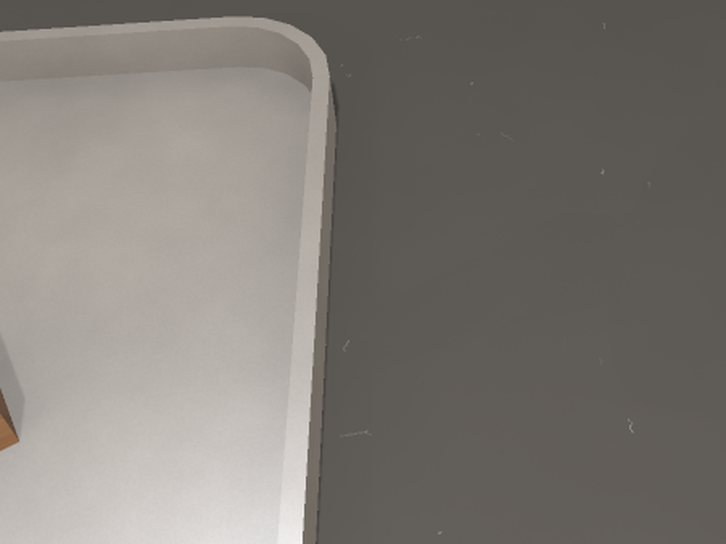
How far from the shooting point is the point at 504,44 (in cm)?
36.1

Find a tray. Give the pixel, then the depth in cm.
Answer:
[100, 317], 29.1 cm

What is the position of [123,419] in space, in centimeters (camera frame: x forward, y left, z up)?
(26.8, 6.5, -4.0)

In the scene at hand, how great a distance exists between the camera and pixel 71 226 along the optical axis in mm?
316

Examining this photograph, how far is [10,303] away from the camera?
298 millimetres

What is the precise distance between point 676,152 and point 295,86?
13.3 centimetres

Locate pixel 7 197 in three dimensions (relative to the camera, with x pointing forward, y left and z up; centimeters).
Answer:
(32.8, 12.0, 2.5)

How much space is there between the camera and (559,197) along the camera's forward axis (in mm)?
311

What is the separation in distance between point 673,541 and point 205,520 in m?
0.114

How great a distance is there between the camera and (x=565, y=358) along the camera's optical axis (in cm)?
27.3

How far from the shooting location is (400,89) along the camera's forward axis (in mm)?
350

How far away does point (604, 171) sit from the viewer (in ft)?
1.036

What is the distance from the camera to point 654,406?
261 millimetres
